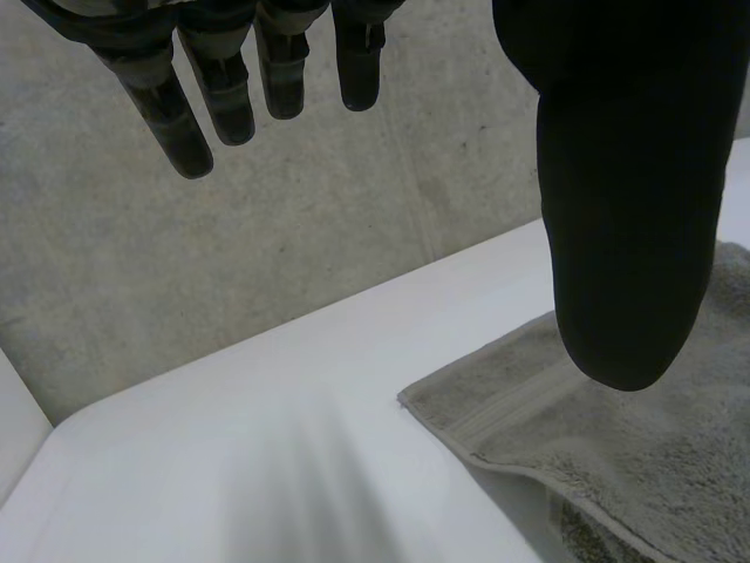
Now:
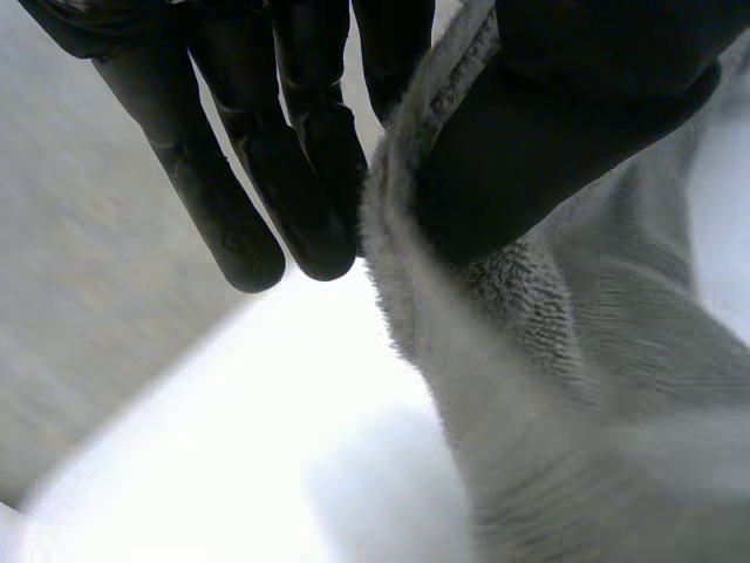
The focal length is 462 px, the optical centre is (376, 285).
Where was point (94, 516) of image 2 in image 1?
[119, 456]
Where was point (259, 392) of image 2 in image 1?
[321, 392]
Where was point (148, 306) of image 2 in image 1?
[240, 273]
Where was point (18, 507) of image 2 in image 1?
[56, 424]
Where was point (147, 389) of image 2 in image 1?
[208, 354]
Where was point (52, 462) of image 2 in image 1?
[99, 391]
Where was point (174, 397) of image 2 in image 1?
[233, 368]
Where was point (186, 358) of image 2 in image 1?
[256, 337]
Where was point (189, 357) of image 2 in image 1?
[259, 336]
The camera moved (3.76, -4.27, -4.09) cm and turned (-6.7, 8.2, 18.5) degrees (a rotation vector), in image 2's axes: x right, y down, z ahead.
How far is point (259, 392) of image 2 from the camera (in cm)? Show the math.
Match in image 1: (321, 392)
Lens distortion: small
With the camera's turn undone = (321, 392) rotated by (6.7, -8.2, -18.5) degrees = (284, 361)
Disparity in y = 361 - 392 = -31 px
Pixels from centre = 361 - 285 = 76 px
Depth = (focal length × move down - pixels from centre × move ahead) / disparity = (462 × (-4.27) - 76 × (-4.09)) / (-31) = (-1972.74 - (-310.84)) / (-31) = -1661.9 / (-31) = 53.6 cm
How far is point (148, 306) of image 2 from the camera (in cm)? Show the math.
Match in image 1: (240, 273)
Lens distortion: small
With the camera's turn undone = (240, 273) rotated by (6.7, -8.2, -18.5) degrees = (159, 275)
Disparity in y = 275 - 306 = -31 px
Pixels from centre = 275 - 285 = -10 px
Depth = (focal length × move down - pixels from centre × move ahead) / disparity = (462 × (-4.27) - (-10) × (-4.09)) / (-31) = (-1972.74 - 40.9) / (-31) = -2013.64 / (-31) = 65.0 cm
